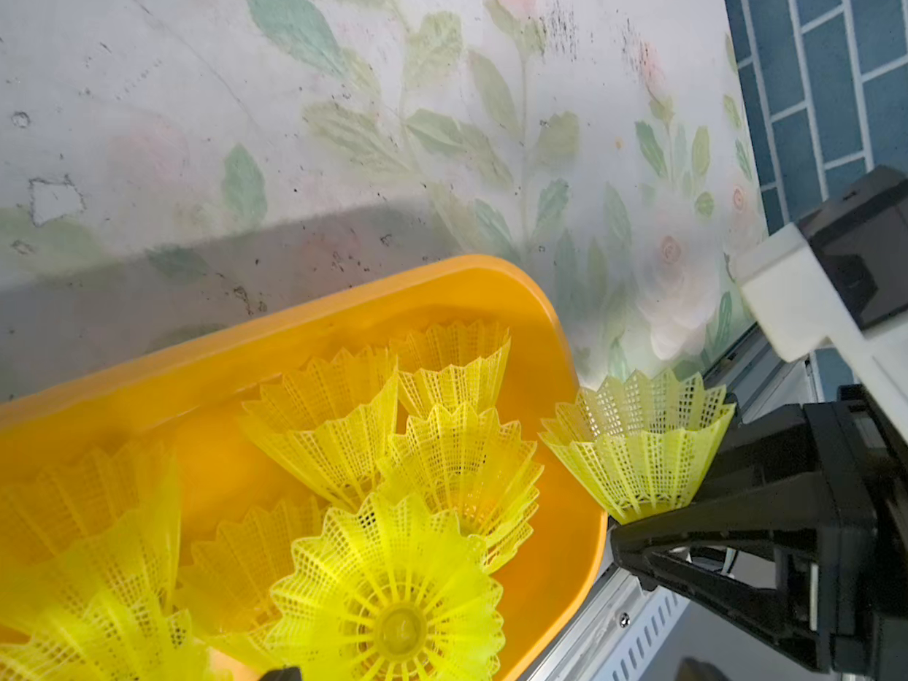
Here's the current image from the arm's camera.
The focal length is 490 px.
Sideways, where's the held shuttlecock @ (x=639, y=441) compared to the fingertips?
It's 58 millimetres right.

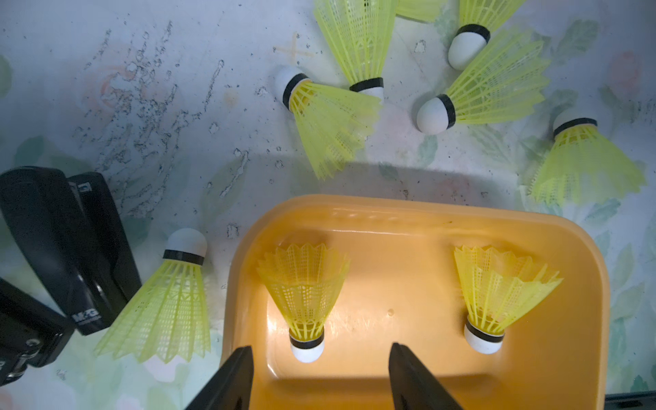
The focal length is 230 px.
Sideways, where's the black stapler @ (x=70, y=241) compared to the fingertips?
It's 154 millimetres left.

